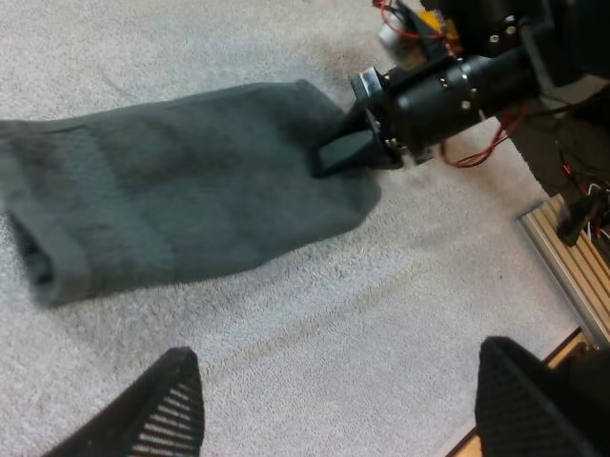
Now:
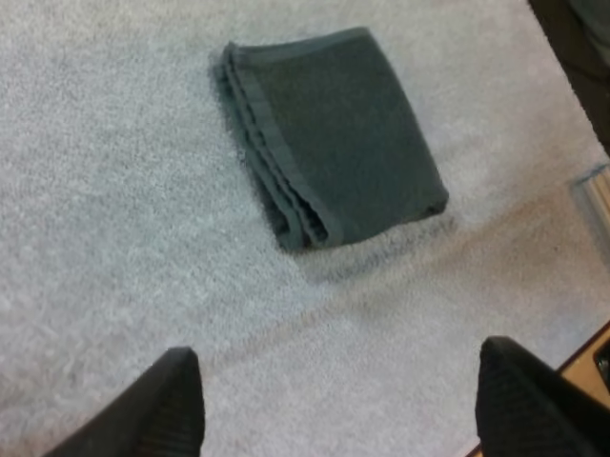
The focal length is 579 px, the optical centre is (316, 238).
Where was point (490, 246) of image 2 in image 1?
[436, 276]
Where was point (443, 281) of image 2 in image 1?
[393, 309]
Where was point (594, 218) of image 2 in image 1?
[535, 248]
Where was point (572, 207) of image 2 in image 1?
[514, 239]
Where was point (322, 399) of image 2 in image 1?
[282, 420]
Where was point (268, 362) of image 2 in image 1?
[228, 387]
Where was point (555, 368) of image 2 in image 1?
hidden
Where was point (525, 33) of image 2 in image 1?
hidden
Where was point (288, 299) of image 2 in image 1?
[245, 330]
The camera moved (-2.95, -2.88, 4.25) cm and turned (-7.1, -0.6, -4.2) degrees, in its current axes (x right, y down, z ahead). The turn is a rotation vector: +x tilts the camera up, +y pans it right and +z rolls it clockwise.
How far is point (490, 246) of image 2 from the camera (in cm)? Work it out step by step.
Match in image 1: (436, 276)
Lens distortion: small
Corrected for the turn = (436, 276) rotated by (7.1, 0.6, 4.2) degrees = (442, 213)
Shift in x = 442 - 490 = -48 px
Pixels from centre = 442 - 316 = 126 px
Depth = (focal length × move right - pixels from centre × move ahead) / shift = (579 × (-2.95) - 126 × 4.25) / (-48) = (-1708.05 - 535.5) / (-48) = -2243.55 / (-48) = 46.7 cm
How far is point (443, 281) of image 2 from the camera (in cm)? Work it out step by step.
Match in image 1: (393, 309)
Lens distortion: small
Corrected for the turn = (393, 309) rotated by (7.1, 0.6, 4.2) degrees = (396, 243)
Shift in x = 396 - 443 = -47 px
Pixels from centre = 396 - 316 = 80 px
Depth = (focal length × move right - pixels from centre × move ahead) / shift = (579 × (-2.95) - 80 × 4.25) / (-47) = (-1708.05 - 340) / (-47) = -2048.05 / (-47) = 43.6 cm
